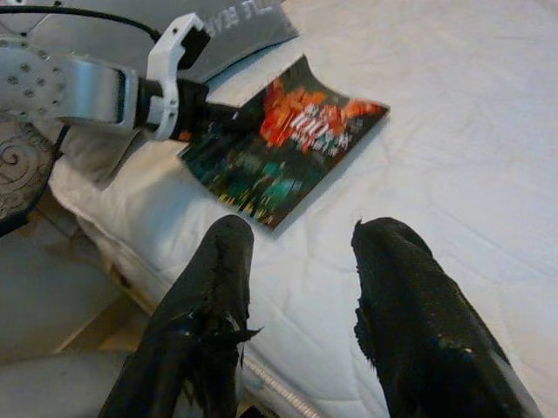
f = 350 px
Q1. Is the point at (555,198) more remote from the camera than the point at (180,196)? (Y/N)
A1. N.

Q2. ok so the point at (218,225) and the point at (166,178), which one is further away from the camera in this shot
A2. The point at (166,178).

Q3. how far away is the point at (276,145) from the camera in this shot
A3. 15.2 inches.

